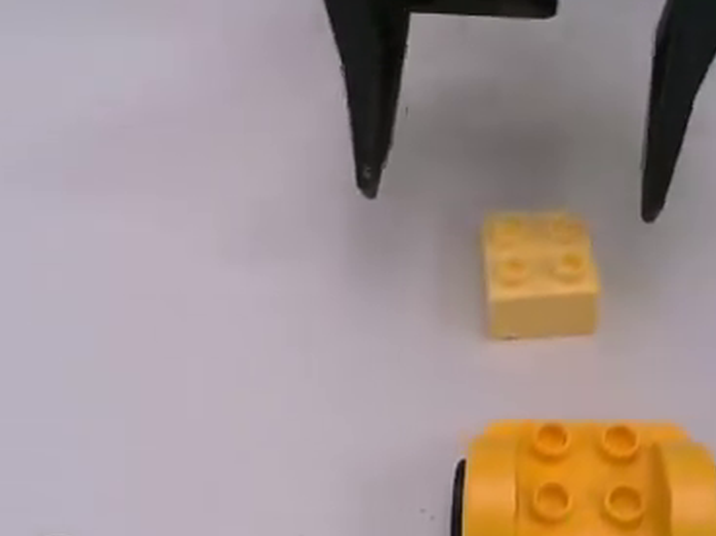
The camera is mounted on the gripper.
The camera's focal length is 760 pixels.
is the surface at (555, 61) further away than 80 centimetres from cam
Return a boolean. false
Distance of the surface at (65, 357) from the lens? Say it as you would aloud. twenty-five centimetres
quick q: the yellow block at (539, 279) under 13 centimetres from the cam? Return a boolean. false
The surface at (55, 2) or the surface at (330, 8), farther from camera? the surface at (55, 2)
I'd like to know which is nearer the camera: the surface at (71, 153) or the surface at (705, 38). the surface at (705, 38)
